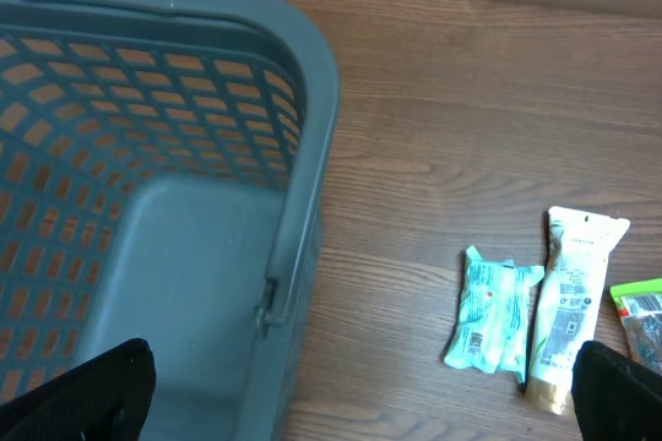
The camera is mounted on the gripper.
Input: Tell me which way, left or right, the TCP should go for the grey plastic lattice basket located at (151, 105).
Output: Left.
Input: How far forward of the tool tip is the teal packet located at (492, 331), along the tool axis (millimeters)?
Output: 241 mm.
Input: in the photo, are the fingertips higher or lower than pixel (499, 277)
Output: Lower.
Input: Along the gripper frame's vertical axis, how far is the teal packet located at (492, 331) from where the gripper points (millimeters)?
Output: 204 mm down.
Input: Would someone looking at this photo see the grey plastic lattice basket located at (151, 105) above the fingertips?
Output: Yes.
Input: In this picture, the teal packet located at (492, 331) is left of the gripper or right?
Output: Right.
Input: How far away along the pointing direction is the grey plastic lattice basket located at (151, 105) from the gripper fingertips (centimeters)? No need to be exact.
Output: 26 cm.
